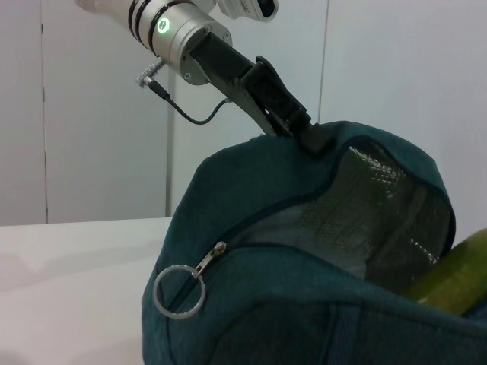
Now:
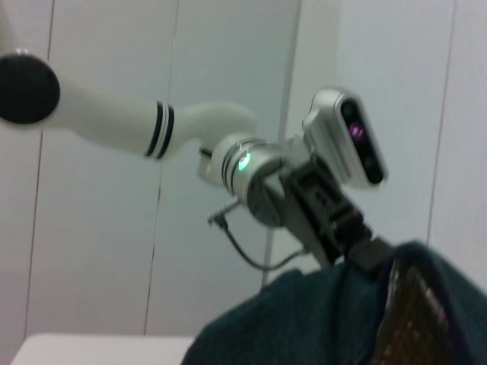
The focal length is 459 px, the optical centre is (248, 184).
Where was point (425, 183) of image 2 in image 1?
[316, 50]
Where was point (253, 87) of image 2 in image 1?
out of view
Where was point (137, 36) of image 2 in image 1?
out of view
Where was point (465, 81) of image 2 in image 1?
out of view
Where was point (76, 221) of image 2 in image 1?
out of view
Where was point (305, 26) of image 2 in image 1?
out of view
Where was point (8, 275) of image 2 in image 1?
out of view
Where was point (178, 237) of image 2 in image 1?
[71, 139]
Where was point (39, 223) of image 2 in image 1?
out of view
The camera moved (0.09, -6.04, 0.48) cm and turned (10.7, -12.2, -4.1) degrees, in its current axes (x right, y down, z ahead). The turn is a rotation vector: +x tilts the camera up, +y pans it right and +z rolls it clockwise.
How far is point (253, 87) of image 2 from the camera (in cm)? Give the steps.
Match in image 1: out of view, so can't triangulate
Depth: about 150.4 cm
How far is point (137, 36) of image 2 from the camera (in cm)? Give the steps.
Match in image 1: out of view, so can't triangulate
Depth: about 145.1 cm
